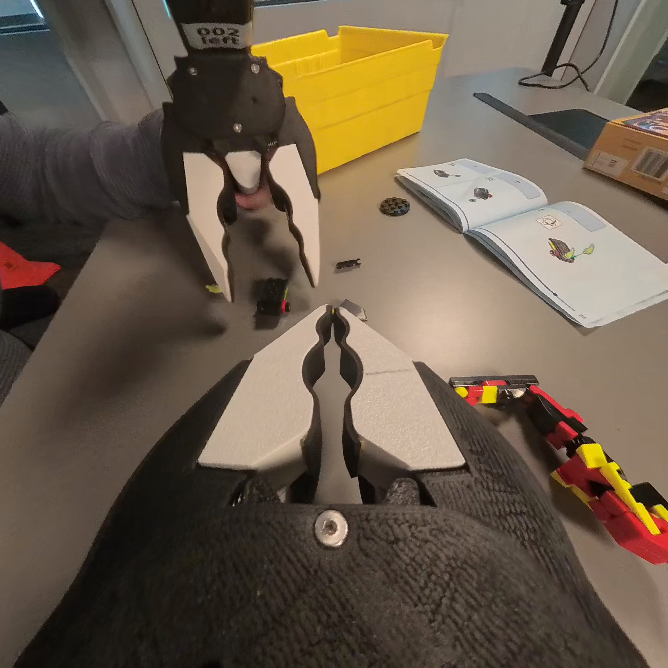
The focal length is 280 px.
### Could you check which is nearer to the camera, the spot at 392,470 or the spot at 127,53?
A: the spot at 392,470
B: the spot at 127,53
A

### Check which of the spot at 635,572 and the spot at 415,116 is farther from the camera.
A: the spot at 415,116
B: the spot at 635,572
A

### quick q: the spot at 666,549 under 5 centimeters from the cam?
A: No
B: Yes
A

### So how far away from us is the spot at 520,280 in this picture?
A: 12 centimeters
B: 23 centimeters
B

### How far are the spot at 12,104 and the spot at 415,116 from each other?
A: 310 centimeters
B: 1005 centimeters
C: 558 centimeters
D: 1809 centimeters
A

